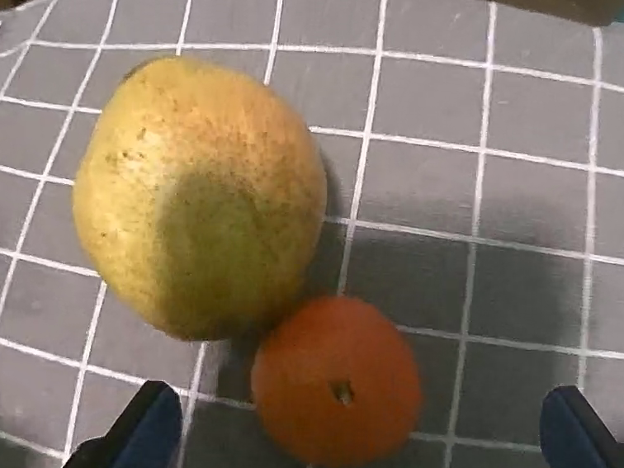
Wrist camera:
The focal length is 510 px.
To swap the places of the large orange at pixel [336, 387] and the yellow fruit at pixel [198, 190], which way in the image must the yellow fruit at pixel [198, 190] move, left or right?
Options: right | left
right
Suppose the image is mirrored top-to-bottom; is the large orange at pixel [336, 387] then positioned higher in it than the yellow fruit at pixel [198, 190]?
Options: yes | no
yes
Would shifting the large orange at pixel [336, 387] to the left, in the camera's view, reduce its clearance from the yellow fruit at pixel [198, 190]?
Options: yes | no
yes
